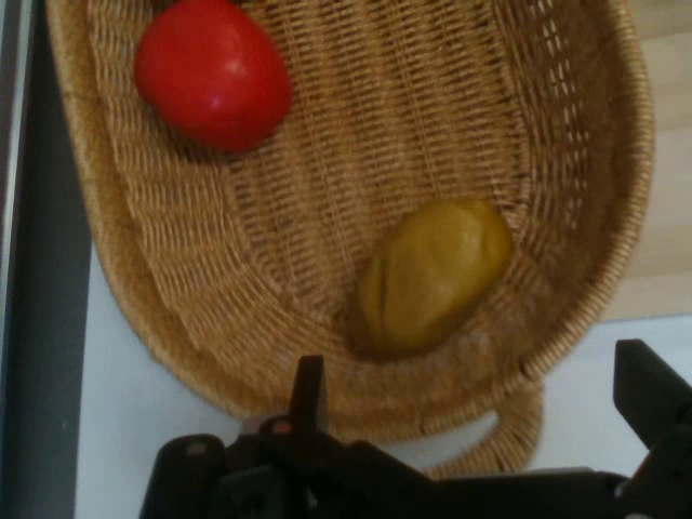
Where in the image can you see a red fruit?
(212, 71)
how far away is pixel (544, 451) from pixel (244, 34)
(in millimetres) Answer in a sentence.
The distance is about 255 mm.
